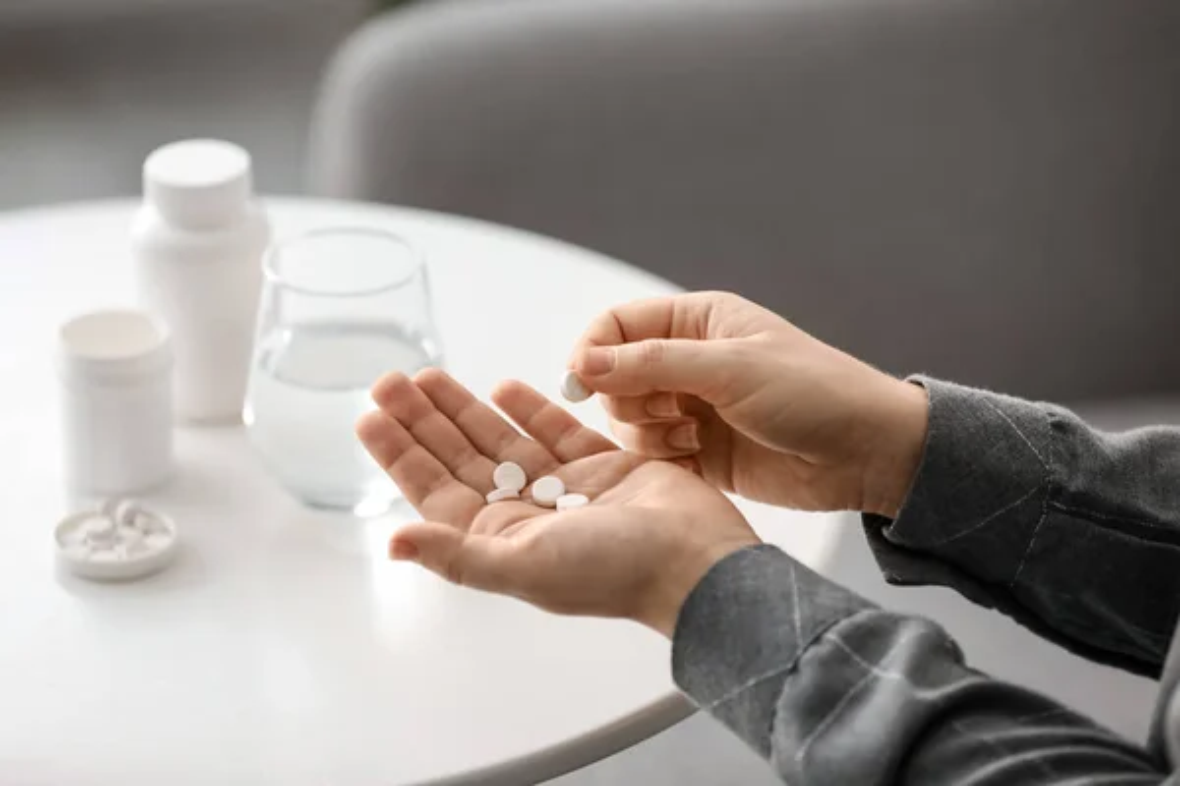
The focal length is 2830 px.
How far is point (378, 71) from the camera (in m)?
1.705
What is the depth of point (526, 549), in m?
1.071
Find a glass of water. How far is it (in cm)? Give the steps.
Pixel: (335, 358)
Endpoints: (307, 504), (358, 228)
Apparent size = √((358 - 307)² + (504 - 228)²) = 281 px
Real size ≈ 12.3 cm
Distance = focal length × real size / apparent size = 2830 × 12.3 / 281 = 123.9 cm
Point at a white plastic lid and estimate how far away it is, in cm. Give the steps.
Pixel: (117, 543)
Endpoints: (58, 545), (177, 539)
Apparent size = √((177 - 58)² + (545 - 539)²) = 119 px
Real size ≈ 5.2 cm
Distance = focal length × real size / apparent size = 2830 × 5.2 / 119 = 123.7 cm
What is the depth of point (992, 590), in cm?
117.3
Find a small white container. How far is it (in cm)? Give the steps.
Pixel: (203, 270)
Endpoints: (193, 140), (213, 421)
Apparent size = √((213 - 193)² + (421 - 140)²) = 282 px
Real size ≈ 12.9 cm
Distance = focal length × real size / apparent size = 2830 × 12.9 / 282 = 129.5 cm
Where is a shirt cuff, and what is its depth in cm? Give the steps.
Pixel: (752, 633)
Endpoints: (699, 704), (803, 566)
Apparent size = √((803 - 699)² + (704 - 566)²) = 173 px
Real size ≈ 6.5 cm
Distance = focal length × real size / apparent size = 2830 × 6.5 / 173 = 106.3 cm
